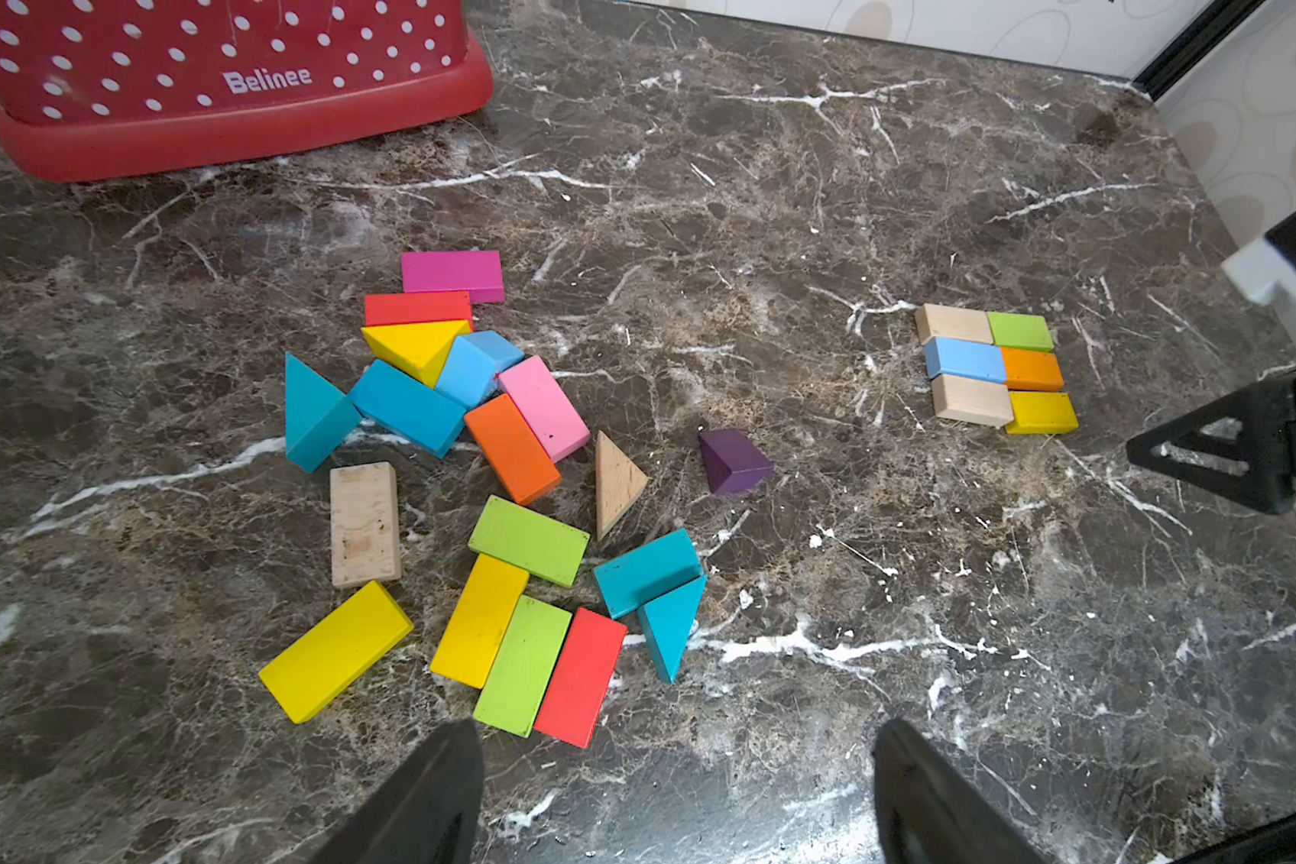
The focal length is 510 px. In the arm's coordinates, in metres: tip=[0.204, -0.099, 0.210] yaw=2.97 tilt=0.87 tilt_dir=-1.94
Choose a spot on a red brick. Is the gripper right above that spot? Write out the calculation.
Red brick: pixel (583, 678)
Where the gripper would land: (592, 701)
Offset right in the image ≈ -0.005 m
Offset up in the image ≈ 0.010 m
Image right, in the arm's axes = (cos(yaw), sin(yaw)) = (cos(2.97), sin(2.97)) = (-0.985, 0.171)
Image up, in the arm's axes = (-sin(yaw), cos(yaw)) = (-0.171, -0.985)
Move = offset right × image right + offset up × image up = -0.005 × (-0.985, 0.171) + 0.010 × (-0.171, -0.985) = (0.003, -0.011) m
Target = tip + move = (0.204, -0.099) + (0.003, -0.011) = (0.207, -0.110) m
Length of the move = √(0.003² + (-0.011)²) = 0.011 m
Lined up (within 0.02 m)? 0.011 < 0.02, so yes
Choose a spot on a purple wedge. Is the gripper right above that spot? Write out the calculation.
Purple wedge: pixel (732, 462)
Where the gripper would land: (592, 701)
Offset right in the image ≈ 0.078 m
Offset up in the image ≈ 0.124 m
Image right, in the arm's axes = (cos(yaw), sin(yaw)) = (cos(2.97), sin(2.97)) = (-0.985, 0.171)
Image up, in the arm's axes = (-sin(yaw), cos(yaw)) = (-0.171, -0.985)
Move = offset right × image right + offset up × image up = 0.078 × (-0.985, 0.171) + 0.124 × (-0.171, -0.985) = (-0.098, -0.109) m
Target = tip + move = (0.204, -0.099) + (-0.098, -0.109) = (0.106, -0.208) m
Length of the move = √((-0.098)² + (-0.109)²) = 0.147 m
Lined up (within 0.02 m)? 0.147 ≥ 0.02, so no
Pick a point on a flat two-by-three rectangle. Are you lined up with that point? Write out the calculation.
Flat two-by-three rectangle: pixel (993, 368)
Where the gripper would land: (592, 701)
Offset right in the image ≈ 0.309 m
Offset up in the image ≈ 0.224 m
Image right, in the arm's axes = (cos(yaw), sin(yaw)) = (cos(2.97), sin(2.97)) = (-0.985, 0.171)
Image up, in the arm's axes = (-sin(yaw), cos(yaw)) = (-0.171, -0.985)
Move = offset right × image right + offset up × image up = 0.309 × (-0.985, 0.171) + 0.224 × (-0.171, -0.985) = (-0.343, -0.168) m
Target = tip + move = (0.204, -0.099) + (-0.343, -0.168) = (-0.139, -0.267) m
Length of the move = √((-0.343)² + (-0.168)²) = 0.382 m
Lined up (within 0.02 m)? 0.382 ≥ 0.02, so no
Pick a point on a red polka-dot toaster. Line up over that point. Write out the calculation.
Red polka-dot toaster: pixel (206, 86)
Where the gripper would land: (592, 701)
Offset right in the image ≈ -0.238 m
Offset up in the image ≈ 0.306 m
Image right, in the arm's axes = (cos(yaw), sin(yaw)) = (cos(2.97), sin(2.97)) = (-0.985, 0.171)
Image up, in the arm's axes = (-sin(yaw), cos(yaw)) = (-0.171, -0.985)
Move = offset right × image right + offset up × image up = -0.238 × (-0.985, 0.171) + 0.306 × (-0.171, -0.985) = (0.182, -0.342) m
Target = tip + move = (0.204, -0.099) + (0.182, -0.342) = (0.386, -0.441) m
Length of the move = √(0.182² + (-0.342)²) = 0.387 m
Lined up before moving (within 0.02 m)? 0.387 ≥ 0.02, so no
